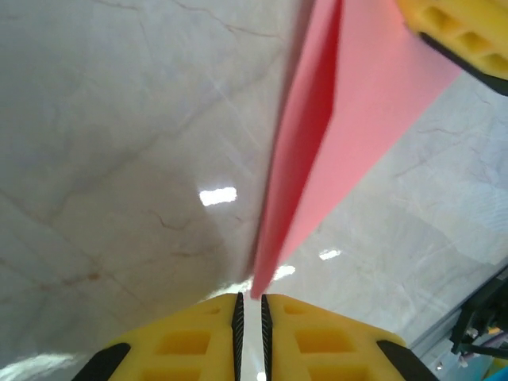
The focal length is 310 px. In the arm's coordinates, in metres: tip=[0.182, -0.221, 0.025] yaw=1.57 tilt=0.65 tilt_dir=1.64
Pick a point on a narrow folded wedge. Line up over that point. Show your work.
Narrow folded wedge: pixel (349, 119)
Spot straight below the gripper: (233, 291)
Error right in the image ≈ 0.047 m
Error up in the image ≈ 0.049 m
Image right, in the arm's axes = (cos(yaw), sin(yaw)) = (cos(1.57), sin(1.57)) = (0.001, 1.000)
Image up, in the arm's axes = (-sin(yaw), cos(yaw)) = (-1.000, 0.001)
Move = error right * image right + error up * image up = 0.047 * (0.001, 1.000) + 0.049 * (-1.000, 0.001) = (-0.049, 0.047) m
Goal = tip + move = (0.182, -0.221) + (-0.049, 0.047) = (0.133, -0.174) m
Length of the move = sqrt((-0.049)^2 + 0.047^2) = 0.068 m
Already lined up (within 0.02 m)? 0.068 >= 0.02, so no
